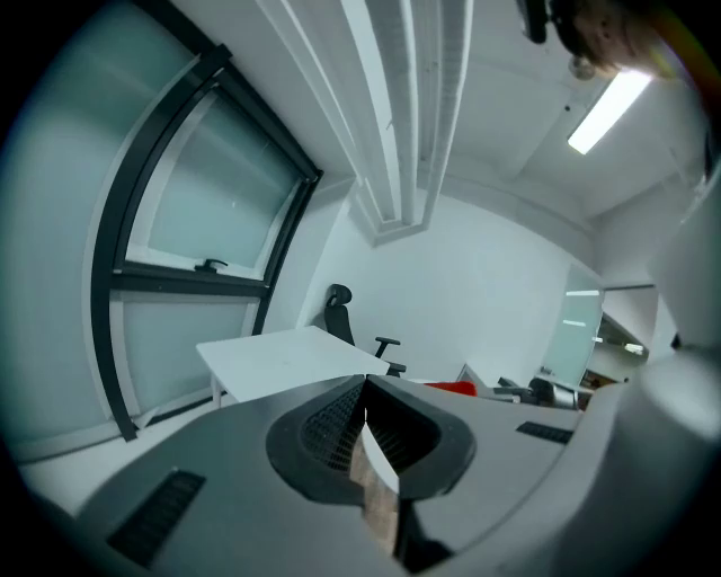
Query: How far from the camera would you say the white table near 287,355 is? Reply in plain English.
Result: The distance from the camera to the white table near 287,355 is 69 cm.
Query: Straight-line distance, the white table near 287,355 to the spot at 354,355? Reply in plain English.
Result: Straight-line distance, the white table near 287,355 to the spot at 354,355: 40 cm.
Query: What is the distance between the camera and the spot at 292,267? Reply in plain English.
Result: The estimated depth of the spot at 292,267 from the camera is 105 cm.
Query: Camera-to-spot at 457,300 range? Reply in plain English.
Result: The estimated depth of the spot at 457,300 from the camera is 167 cm.
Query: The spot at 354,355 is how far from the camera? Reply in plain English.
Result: The range from the camera to the spot at 354,355 is 96 cm.
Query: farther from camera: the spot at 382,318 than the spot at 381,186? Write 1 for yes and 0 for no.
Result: 1
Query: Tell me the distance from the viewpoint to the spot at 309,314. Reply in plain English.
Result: Looking through the camera, the spot at 309,314 is about 121 cm away.
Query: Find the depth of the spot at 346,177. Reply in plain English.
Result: In this image, the depth of the spot at 346,177 is roughly 101 cm.
